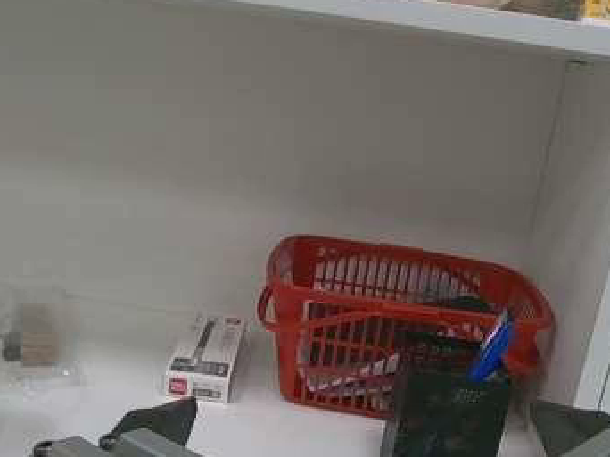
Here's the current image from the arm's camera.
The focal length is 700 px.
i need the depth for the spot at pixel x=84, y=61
Somewhere near 72.8 centimeters.

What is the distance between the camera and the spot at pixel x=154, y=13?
The depth is 70.9 centimeters.

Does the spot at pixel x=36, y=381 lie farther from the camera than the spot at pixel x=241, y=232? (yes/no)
No.

